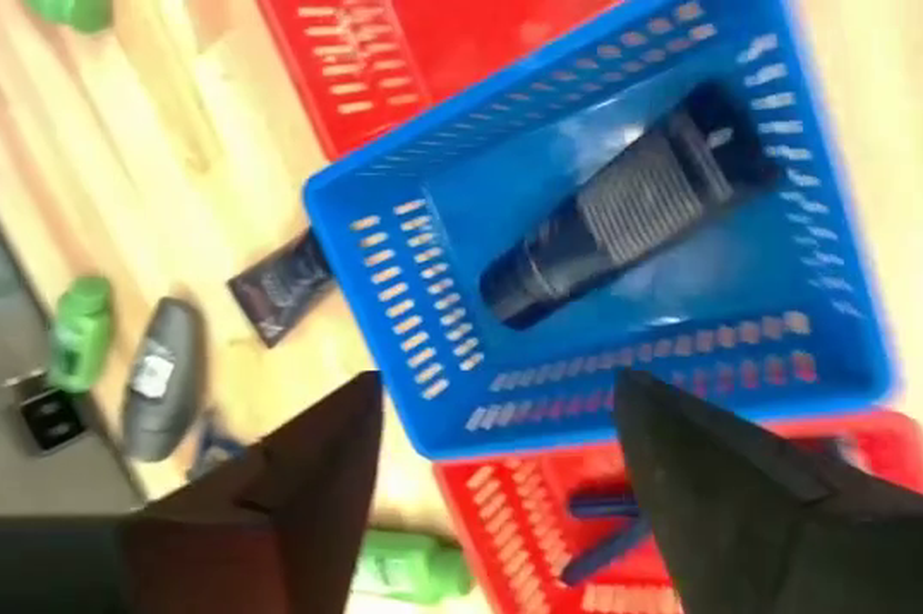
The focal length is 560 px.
<question>my fingertips and the blue basket at (740, 316): how far apart? A rough figure will do.</question>
<answer>124mm</answer>
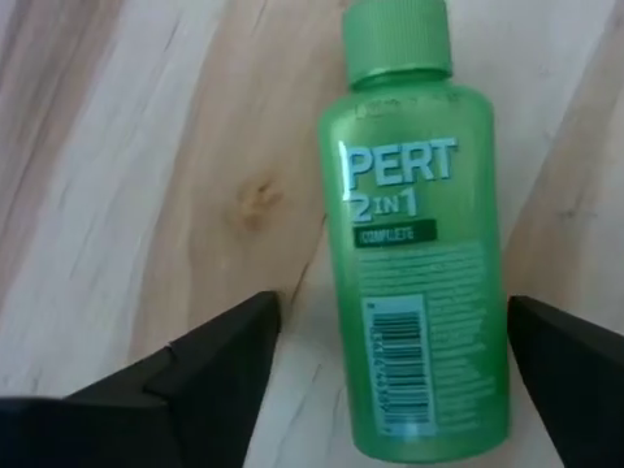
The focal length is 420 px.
<question>my fingertips and the bright green little bottle at (407, 143): how far apart? A rough figure will do.</question>
<answer>50mm</answer>
